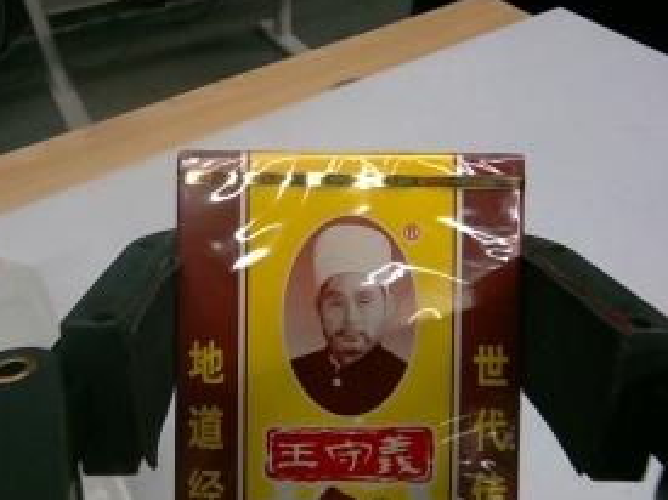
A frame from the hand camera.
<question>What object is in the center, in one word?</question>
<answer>Box</answer>
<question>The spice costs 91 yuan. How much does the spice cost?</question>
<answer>The spice costs 91 yuan.</answer>
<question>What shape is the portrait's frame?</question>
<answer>The portrait's frame is an oval.</answer>
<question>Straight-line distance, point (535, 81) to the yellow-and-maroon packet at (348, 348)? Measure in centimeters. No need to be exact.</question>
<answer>The yellow-and-maroon packet at (348, 348) lies at a distance from point (535, 81) of about 42cm.</answer>
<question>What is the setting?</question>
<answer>It is an indoor scene at a table with a white top and a wooden edge.</answer>
